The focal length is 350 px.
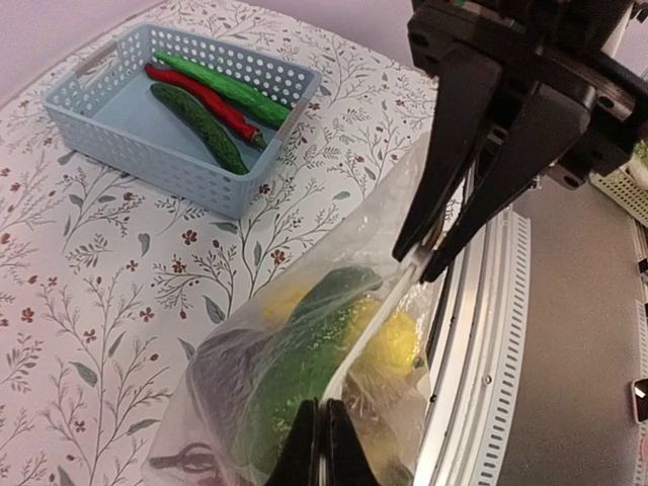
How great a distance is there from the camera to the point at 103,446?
0.224m

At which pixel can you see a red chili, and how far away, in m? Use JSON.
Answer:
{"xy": [216, 101], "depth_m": 0.421}

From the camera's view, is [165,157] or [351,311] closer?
[351,311]

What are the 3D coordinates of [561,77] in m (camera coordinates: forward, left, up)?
(0.081, -0.075, 0.050)

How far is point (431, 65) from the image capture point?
0.131m

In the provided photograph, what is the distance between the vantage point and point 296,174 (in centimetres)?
41.9

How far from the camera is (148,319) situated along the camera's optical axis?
0.292m

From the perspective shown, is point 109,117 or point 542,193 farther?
point 542,193

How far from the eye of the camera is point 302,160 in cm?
43.3

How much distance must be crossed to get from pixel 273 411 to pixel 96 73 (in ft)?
1.527

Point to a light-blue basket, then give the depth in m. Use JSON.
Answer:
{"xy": [152, 167], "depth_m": 0.327}

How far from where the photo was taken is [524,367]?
359 mm

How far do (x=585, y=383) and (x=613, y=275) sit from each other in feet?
0.851

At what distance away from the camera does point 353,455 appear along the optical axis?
0.065 metres

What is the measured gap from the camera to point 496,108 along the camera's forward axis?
117 mm

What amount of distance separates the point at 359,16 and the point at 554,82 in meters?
0.696

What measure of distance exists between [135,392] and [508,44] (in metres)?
0.346

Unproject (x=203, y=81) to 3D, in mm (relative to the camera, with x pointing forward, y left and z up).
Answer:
(422, 162, 216)

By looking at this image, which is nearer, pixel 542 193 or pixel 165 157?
pixel 165 157
